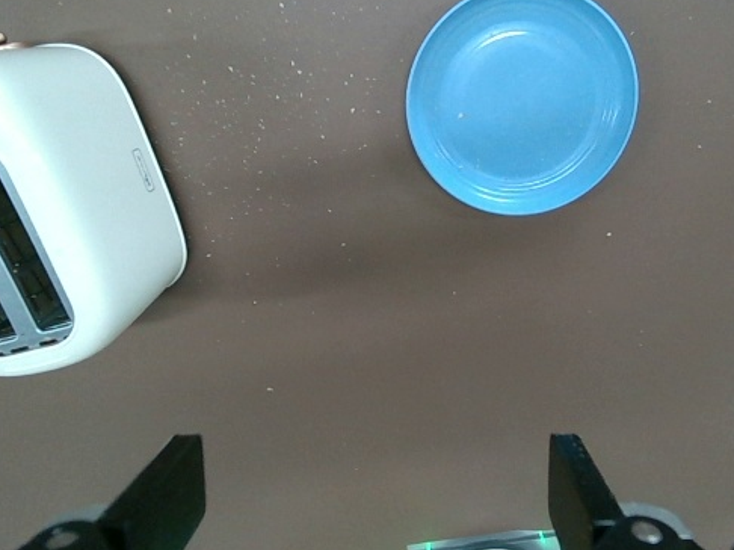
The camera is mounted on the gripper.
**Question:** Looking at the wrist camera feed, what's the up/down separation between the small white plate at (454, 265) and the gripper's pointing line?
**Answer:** I don't see any small white plate in this image.

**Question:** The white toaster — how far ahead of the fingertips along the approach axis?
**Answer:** Estimated 215 mm.

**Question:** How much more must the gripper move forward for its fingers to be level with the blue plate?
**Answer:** 362 mm from the fingertips.

